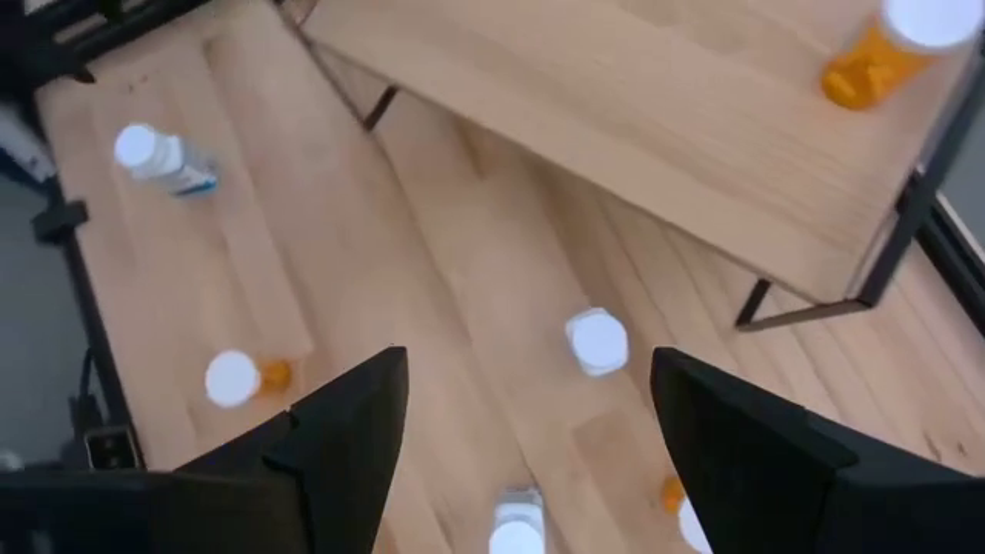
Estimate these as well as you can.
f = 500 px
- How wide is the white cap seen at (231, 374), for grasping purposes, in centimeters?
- 4.4 centimeters
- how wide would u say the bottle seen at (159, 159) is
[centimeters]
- 4.7 centimeters
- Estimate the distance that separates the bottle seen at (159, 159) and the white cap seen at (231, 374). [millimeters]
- 206 millimeters
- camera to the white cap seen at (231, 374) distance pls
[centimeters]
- 40.4 centimeters
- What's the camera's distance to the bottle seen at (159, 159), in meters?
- 0.441 meters
